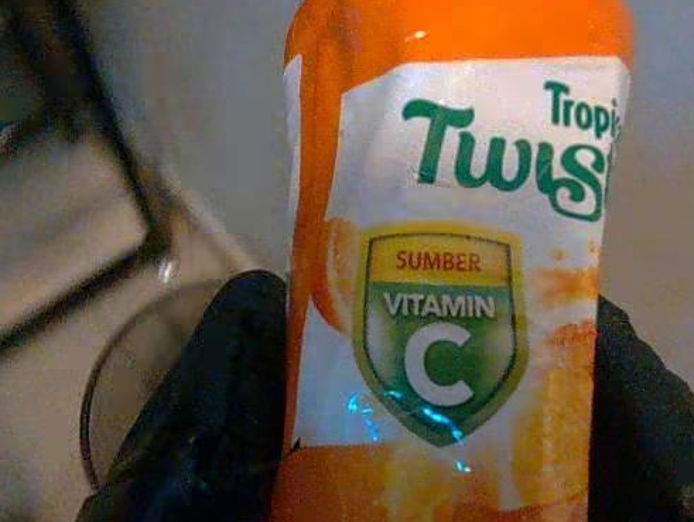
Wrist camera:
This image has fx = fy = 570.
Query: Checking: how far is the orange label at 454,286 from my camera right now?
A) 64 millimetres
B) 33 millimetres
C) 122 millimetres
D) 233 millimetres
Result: A
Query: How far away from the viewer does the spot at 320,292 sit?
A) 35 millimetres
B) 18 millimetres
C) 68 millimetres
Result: C
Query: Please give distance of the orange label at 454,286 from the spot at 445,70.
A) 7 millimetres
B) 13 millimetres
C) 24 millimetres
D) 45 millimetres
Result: C
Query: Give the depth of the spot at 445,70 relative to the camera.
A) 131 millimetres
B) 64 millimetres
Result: B
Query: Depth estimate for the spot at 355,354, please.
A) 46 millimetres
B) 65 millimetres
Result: B
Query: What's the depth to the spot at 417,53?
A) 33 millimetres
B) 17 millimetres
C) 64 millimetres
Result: C
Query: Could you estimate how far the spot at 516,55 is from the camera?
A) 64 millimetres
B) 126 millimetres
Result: A
